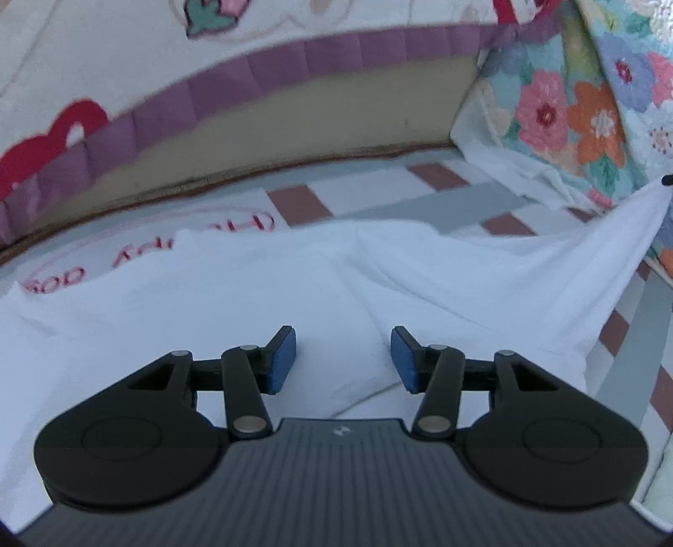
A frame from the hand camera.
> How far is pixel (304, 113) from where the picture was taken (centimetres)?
33.1
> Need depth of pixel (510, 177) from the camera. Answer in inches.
16.2
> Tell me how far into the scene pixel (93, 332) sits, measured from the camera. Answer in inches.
6.5
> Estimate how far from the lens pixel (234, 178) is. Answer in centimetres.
33.3
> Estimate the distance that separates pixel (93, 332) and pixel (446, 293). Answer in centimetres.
24.3
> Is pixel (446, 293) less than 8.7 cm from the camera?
Nope.
